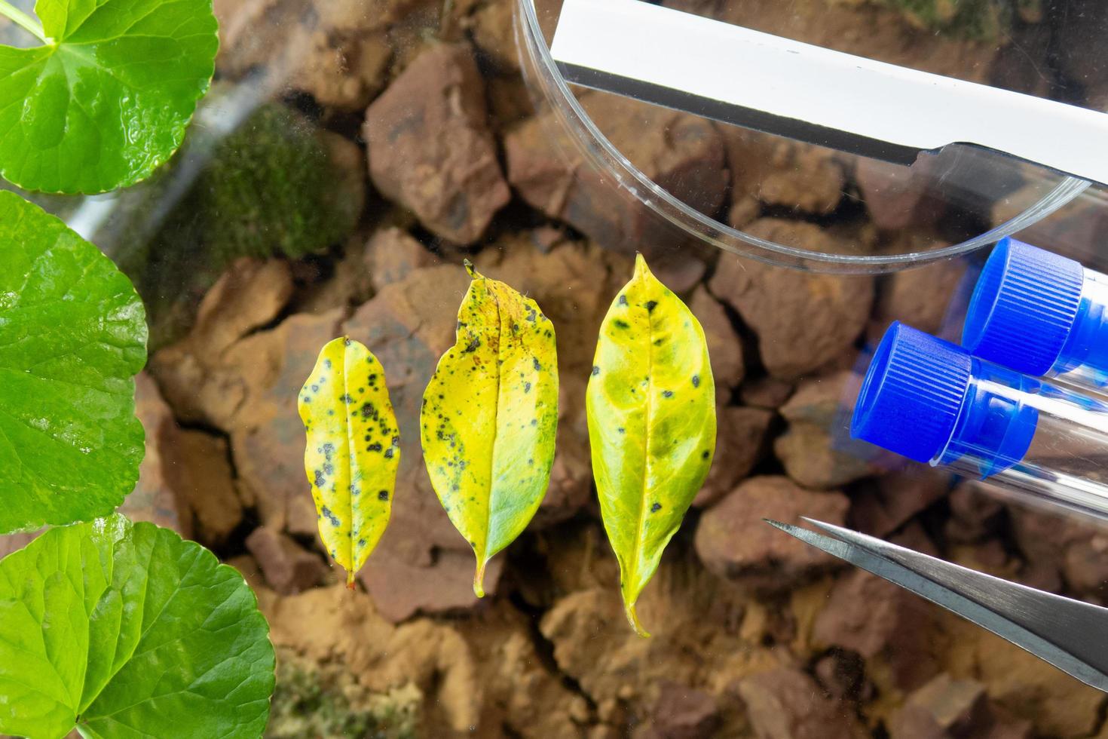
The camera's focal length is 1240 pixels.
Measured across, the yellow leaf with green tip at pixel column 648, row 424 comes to 0.020 m.
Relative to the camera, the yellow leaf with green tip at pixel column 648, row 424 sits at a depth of 0.196 m.
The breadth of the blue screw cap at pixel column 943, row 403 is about 0.019 m.
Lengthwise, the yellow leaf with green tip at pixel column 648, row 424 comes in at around 0.059 m.
